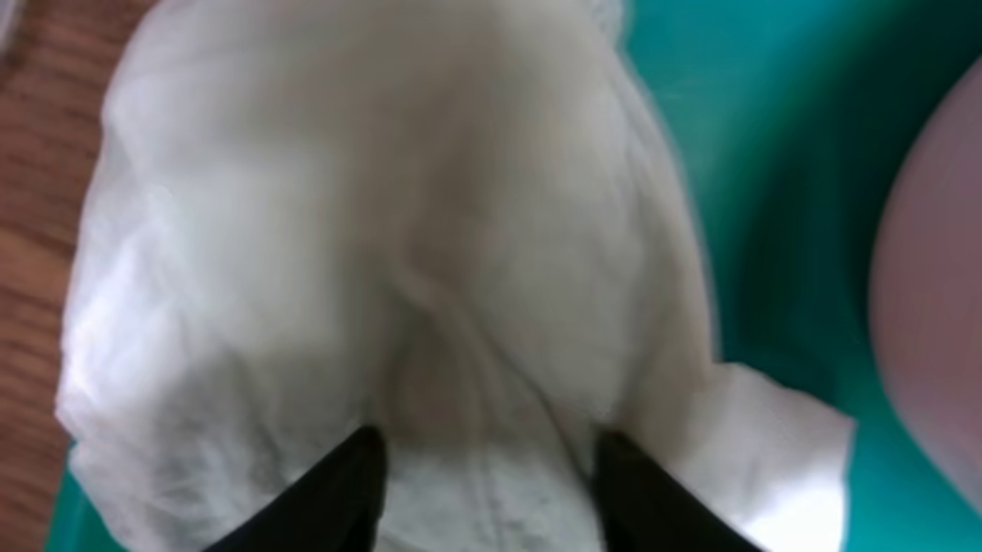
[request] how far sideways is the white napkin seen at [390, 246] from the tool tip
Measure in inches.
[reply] 0.7 inches left
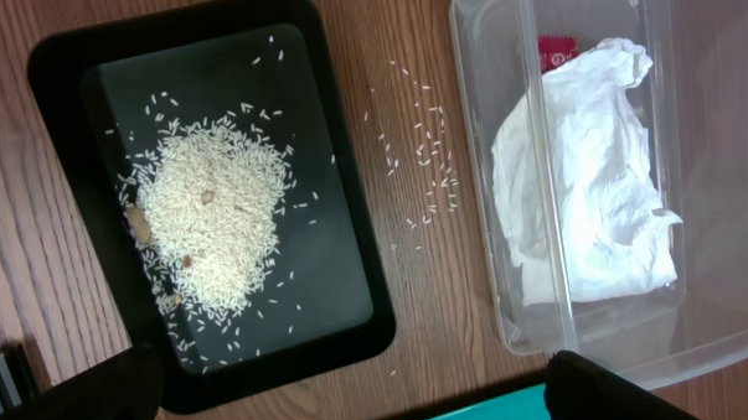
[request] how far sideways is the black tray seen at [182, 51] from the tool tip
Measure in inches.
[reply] 5.0 inches left
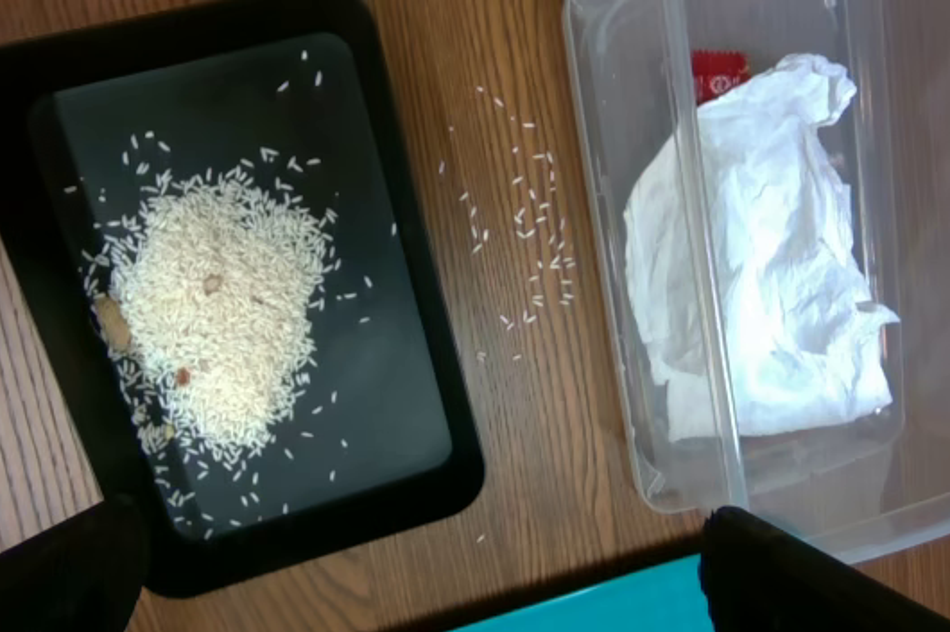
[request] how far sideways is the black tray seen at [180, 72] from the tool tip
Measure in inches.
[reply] 4.9 inches left
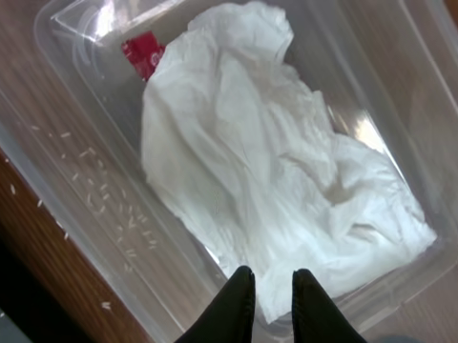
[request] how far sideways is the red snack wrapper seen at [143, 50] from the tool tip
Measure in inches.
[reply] 3.0 inches left
